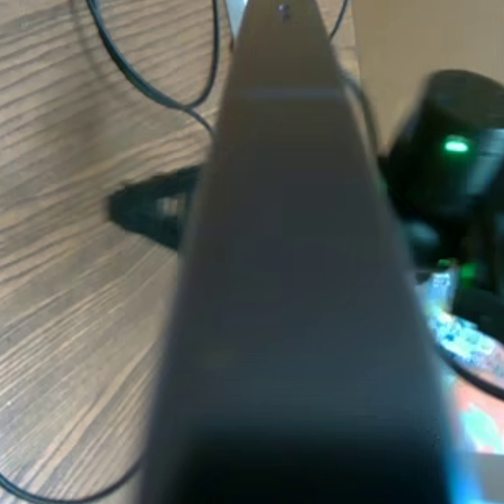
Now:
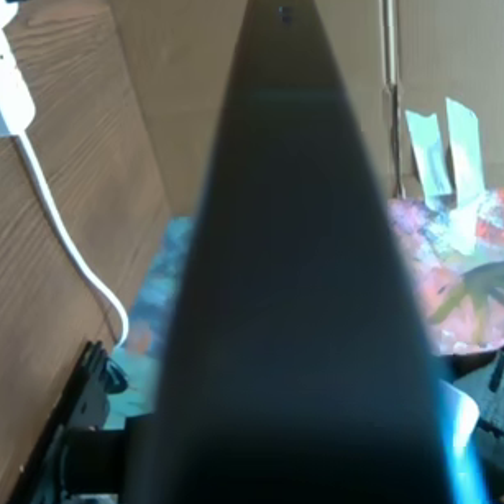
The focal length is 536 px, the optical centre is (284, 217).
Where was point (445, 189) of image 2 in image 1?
out of view
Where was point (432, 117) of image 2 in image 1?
out of view
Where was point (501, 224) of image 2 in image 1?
out of view
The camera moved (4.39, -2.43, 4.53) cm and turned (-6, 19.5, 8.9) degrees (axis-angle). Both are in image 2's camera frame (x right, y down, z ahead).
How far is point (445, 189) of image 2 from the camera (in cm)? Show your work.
Match in image 1: out of view, so can't triangulate
Depth ≈ 96.4 cm
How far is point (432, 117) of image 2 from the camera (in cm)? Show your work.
Match in image 1: out of view, so can't triangulate
Depth ≈ 89.5 cm
